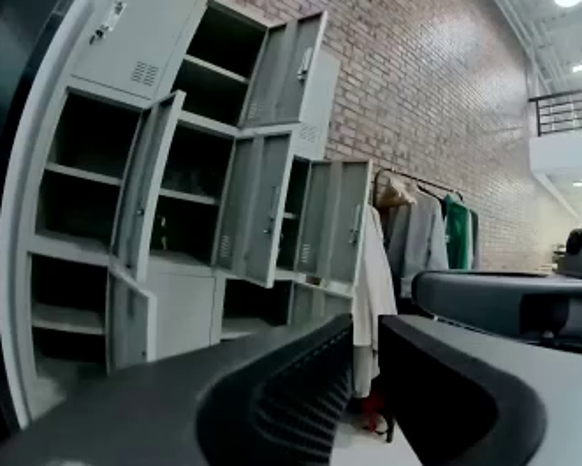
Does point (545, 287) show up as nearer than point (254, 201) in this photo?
Yes

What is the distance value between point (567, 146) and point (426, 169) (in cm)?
452.7

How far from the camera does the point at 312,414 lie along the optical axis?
3.65 inches

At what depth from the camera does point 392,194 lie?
1534 mm

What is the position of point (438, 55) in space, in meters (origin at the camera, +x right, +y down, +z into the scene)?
(1.449, -1.852, 2.065)

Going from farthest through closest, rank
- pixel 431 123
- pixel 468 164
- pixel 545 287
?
1. pixel 468 164
2. pixel 431 123
3. pixel 545 287

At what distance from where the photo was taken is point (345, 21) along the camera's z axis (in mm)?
1510

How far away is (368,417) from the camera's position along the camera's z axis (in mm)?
1415

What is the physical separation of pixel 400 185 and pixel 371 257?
1.721 ft

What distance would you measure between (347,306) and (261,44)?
996 mm

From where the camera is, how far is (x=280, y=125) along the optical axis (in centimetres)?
74.1

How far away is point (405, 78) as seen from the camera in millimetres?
1845

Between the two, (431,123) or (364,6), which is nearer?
(364,6)

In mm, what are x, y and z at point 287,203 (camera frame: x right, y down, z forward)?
(-16, -119, 1077)

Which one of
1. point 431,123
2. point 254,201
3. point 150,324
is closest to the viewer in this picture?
point 150,324

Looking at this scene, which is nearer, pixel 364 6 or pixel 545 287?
pixel 545 287

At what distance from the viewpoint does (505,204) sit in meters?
3.107

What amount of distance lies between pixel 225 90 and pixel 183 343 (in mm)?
891

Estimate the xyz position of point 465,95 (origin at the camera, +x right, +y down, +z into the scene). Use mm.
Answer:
(1968, -1596, 2361)

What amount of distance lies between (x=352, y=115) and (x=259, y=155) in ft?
3.677

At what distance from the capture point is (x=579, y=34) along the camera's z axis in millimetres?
2256

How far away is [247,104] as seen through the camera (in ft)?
2.843

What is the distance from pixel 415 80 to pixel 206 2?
192.1 centimetres
